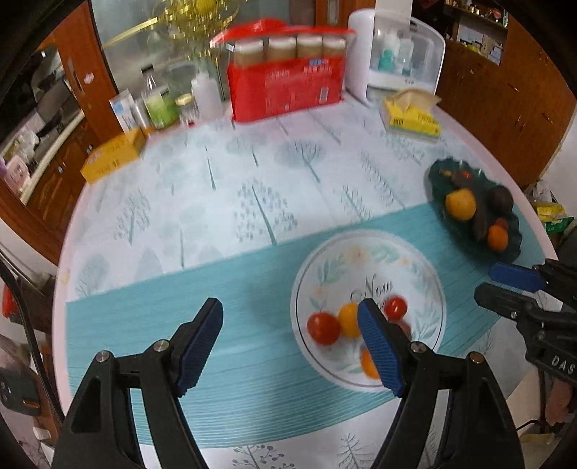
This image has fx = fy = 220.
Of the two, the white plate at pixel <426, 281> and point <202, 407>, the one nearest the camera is point <202, 407>.
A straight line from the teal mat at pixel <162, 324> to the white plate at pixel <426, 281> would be 34.1 cm long.
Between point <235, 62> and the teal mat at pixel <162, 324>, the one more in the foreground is the teal mat at pixel <162, 324>.
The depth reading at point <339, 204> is 31.4 cm.
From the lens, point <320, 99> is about 45.0 cm away.
